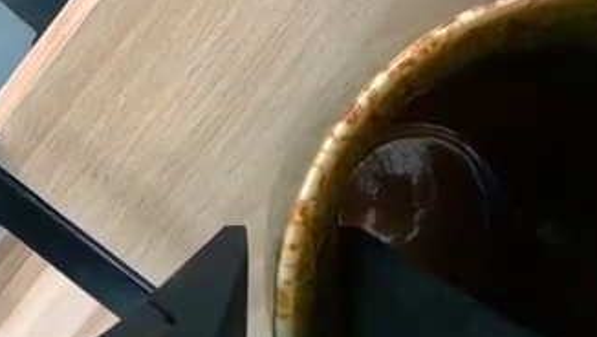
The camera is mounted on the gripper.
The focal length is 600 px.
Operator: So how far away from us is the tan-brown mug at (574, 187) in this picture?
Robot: 16.1 centimeters
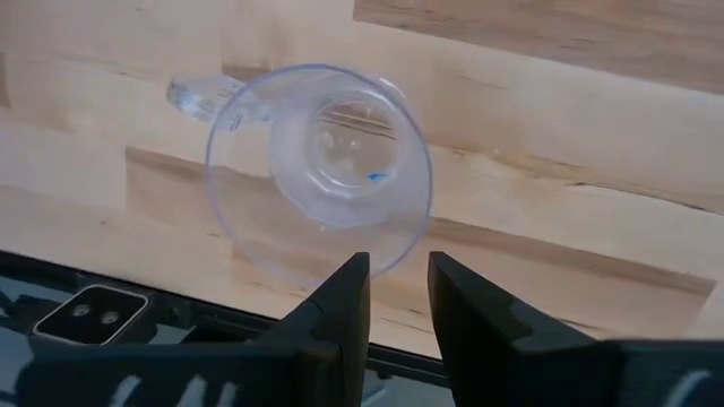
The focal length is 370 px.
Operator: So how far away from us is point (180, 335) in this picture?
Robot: 24.5 centimeters
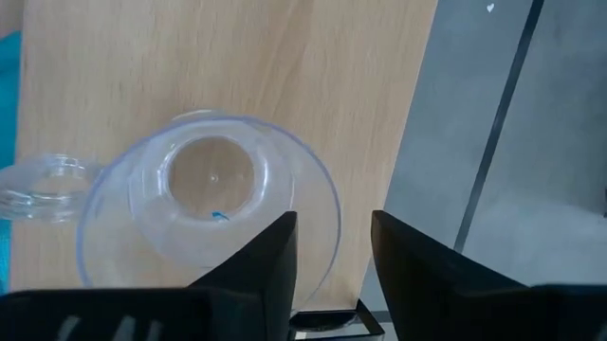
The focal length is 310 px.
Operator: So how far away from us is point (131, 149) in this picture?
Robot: 14.5 centimeters
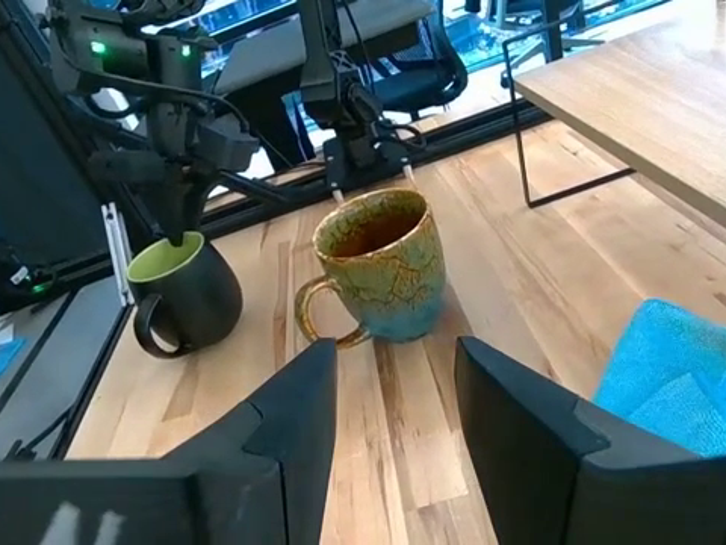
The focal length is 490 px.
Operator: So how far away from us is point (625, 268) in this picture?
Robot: 43.0 centimeters
